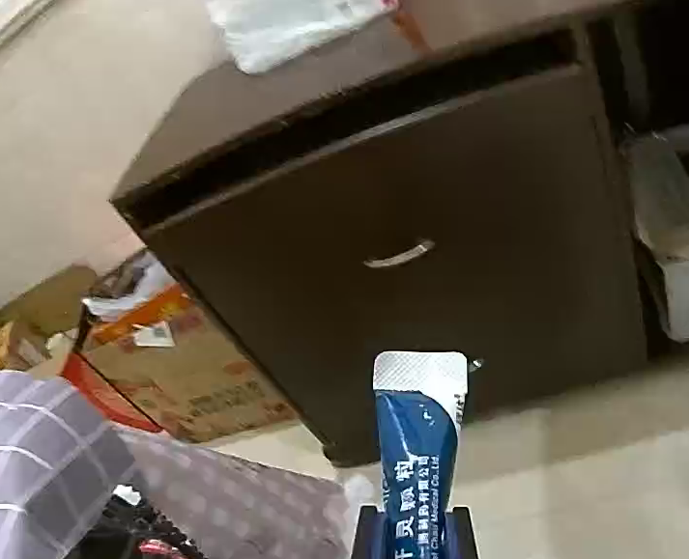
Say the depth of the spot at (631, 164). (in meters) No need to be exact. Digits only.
0.91
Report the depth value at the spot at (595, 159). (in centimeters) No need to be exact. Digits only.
61
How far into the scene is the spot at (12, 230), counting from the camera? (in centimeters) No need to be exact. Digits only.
127
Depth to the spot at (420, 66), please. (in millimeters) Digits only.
585
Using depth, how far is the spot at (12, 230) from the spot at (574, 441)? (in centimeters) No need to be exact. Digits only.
129
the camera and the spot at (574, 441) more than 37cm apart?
Yes.
